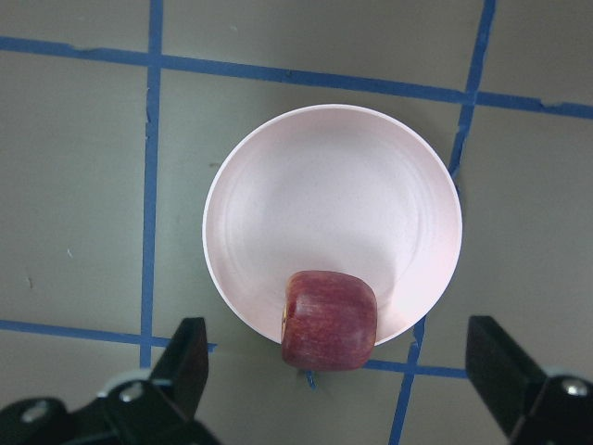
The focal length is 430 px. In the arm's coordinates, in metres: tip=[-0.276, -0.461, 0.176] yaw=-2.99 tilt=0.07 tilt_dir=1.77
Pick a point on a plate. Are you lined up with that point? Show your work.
Plate: at (324, 185)
Where the gripper would land: (322, 203)
Offset right in the image ≈ 0.001 m
Offset up in the image ≈ 0.015 m
Image right, in the arm's axes = (cos(yaw), sin(yaw)) = (cos(-2.99), sin(-2.99)) = (-0.989, -0.151)
Image up, in the arm's axes = (-sin(yaw), cos(yaw)) = (0.151, -0.989)
Move = offset right × image right + offset up × image up = 0.001 × (-0.989, -0.151) + 0.015 × (0.151, -0.989) = (0.001, -0.015) m
Goal = tip + move = (-0.276, -0.461) + (0.001, -0.015) = (-0.275, -0.476) m
Length of the move = √(0.001² + (-0.015)²) = 0.015 m
Lined up (within 0.02 m)? 0.015 < 0.02, so yes
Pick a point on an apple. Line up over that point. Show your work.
Apple: at (329, 320)
Where the gripper would land: (322, 203)
Offset right in the image ≈ 0.001 m
Offset up in the image ≈ -0.064 m
Image right, in the arm's axes = (cos(yaw), sin(yaw)) = (cos(-2.99), sin(-2.99)) = (-0.989, -0.151)
Image up, in the arm's axes = (-sin(yaw), cos(yaw)) = (0.151, -0.989)
Move = offset right × image right + offset up × image up = 0.001 × (-0.989, -0.151) + (-0.064) × (0.151, -0.989) = (-0.011, 0.063) m
Goal = tip + move = (-0.276, -0.461) + (-0.011, 0.063) = (-0.287, -0.398) m
Length of the move = √((-0.011)² + 0.063²) = 0.064 m
Lined up to begin with (within 0.02 m)? 0.064 ≥ 0.02, so no
